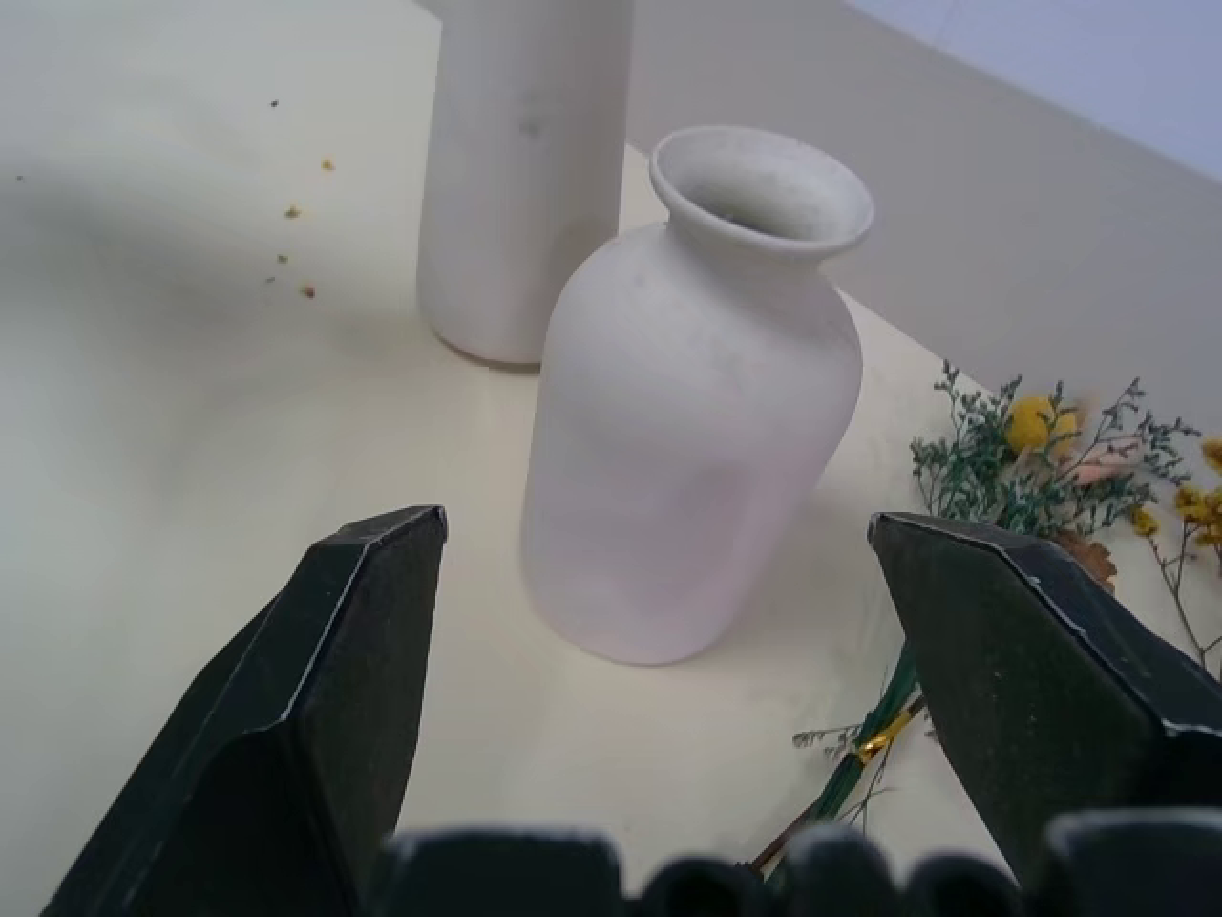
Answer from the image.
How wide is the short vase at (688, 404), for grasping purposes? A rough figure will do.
3 inches
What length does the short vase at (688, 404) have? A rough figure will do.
6 inches
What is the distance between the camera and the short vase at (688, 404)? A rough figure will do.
7 inches
